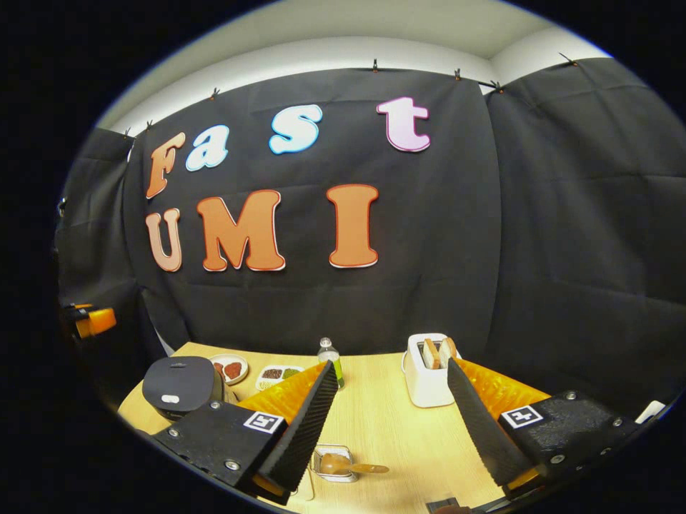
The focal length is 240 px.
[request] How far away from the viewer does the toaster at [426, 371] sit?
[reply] ~43.0 centimetres
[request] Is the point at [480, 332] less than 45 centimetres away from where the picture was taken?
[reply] Nope
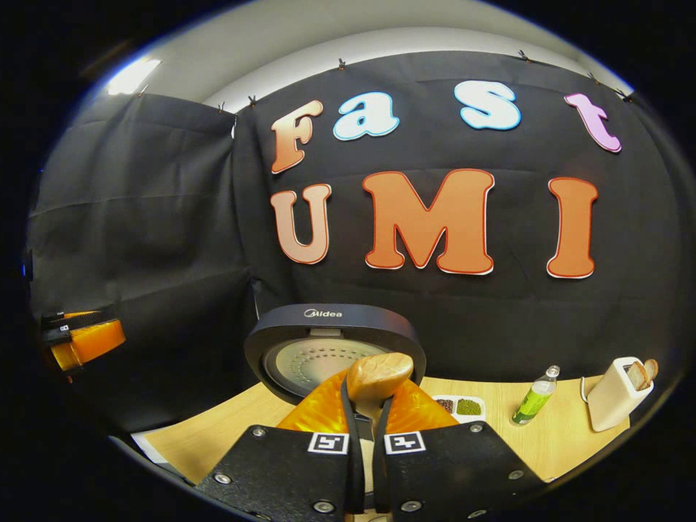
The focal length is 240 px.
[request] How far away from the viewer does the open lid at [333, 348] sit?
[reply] ~25.7 centimetres
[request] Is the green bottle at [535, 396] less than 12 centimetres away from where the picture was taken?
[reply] Nope
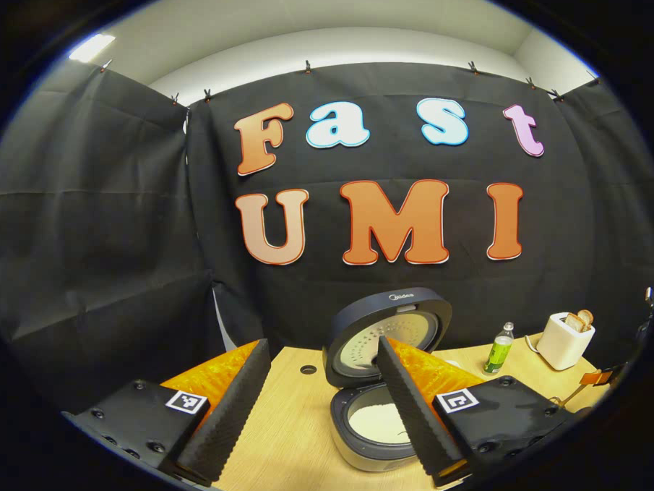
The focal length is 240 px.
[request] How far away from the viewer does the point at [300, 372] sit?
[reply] ~70.4 centimetres
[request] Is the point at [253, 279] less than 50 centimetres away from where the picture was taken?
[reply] Nope
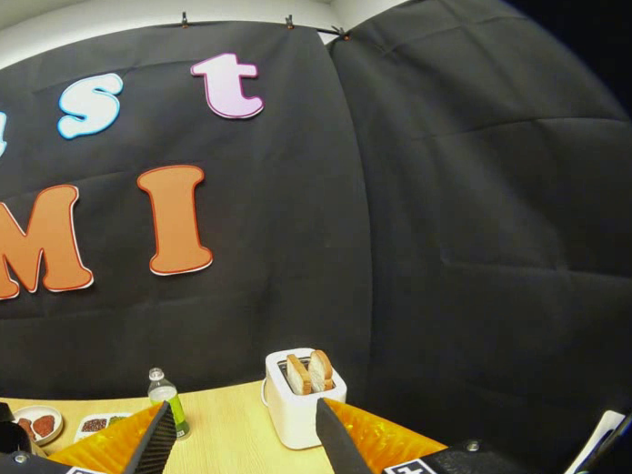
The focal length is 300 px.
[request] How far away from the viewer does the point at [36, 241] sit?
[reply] ~50.1 centimetres
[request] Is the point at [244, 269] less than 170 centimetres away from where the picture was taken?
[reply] Yep
